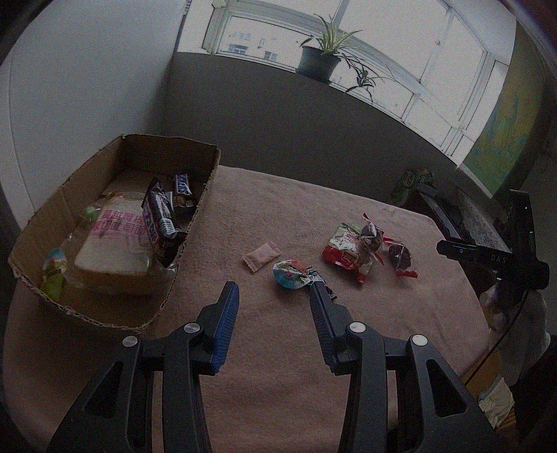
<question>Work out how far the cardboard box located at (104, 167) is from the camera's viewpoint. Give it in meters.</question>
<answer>Approx. 0.221 m.</answer>
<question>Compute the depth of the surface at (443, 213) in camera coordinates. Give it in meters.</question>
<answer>Approx. 0.852 m.</answer>
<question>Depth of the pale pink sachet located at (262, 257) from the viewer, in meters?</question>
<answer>Approx. 0.245 m.</answer>
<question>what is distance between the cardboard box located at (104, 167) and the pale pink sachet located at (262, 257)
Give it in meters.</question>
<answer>Approx. 0.254 m.</answer>
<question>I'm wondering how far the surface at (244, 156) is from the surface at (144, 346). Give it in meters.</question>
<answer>Approx. 0.813 m.</answer>
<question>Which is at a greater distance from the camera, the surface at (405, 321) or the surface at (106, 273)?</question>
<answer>The surface at (405, 321).</answer>
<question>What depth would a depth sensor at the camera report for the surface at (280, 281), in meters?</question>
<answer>Approx. 0.219 m.</answer>
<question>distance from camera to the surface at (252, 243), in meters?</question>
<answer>Approx. 0.261 m.</answer>
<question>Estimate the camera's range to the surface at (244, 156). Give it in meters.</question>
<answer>Approx. 0.803 m.</answer>
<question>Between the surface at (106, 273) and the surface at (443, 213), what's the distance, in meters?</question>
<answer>Approx. 1.249 m.</answer>
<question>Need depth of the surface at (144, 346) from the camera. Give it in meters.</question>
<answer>Approx. 0.068 m.</answer>
